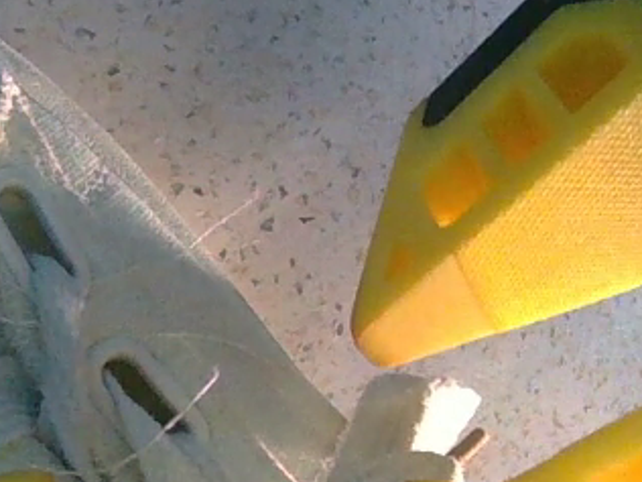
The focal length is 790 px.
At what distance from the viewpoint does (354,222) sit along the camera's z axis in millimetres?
220

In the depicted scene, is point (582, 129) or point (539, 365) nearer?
point (582, 129)

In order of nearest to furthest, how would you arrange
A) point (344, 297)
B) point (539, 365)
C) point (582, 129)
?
point (582, 129) < point (344, 297) < point (539, 365)

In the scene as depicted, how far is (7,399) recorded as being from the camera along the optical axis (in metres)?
0.111

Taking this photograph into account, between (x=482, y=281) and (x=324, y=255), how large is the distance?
0.095m

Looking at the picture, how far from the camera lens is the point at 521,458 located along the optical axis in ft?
0.819

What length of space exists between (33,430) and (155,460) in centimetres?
1.8

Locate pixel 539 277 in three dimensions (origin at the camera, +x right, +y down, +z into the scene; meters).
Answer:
(0.033, 0.006, 0.126)

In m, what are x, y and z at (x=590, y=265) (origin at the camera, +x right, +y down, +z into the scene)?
(0.041, 0.004, 0.128)

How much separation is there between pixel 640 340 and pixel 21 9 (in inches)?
8.86

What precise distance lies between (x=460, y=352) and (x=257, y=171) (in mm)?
83

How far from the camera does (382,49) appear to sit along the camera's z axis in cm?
22.9

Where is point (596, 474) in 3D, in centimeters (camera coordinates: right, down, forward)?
(3.1, 2.6, 9.4)

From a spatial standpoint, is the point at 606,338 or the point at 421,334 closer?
the point at 421,334

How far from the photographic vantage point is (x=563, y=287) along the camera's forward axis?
131mm

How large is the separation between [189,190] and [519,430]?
12.9 centimetres

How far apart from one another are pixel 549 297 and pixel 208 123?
9.9 cm

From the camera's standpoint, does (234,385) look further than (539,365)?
No

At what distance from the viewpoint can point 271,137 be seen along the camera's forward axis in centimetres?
20.6

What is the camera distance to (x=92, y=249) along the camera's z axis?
0.124m

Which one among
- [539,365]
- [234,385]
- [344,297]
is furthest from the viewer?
[539,365]

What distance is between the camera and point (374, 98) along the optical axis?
226 millimetres

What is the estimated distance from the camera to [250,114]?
203mm
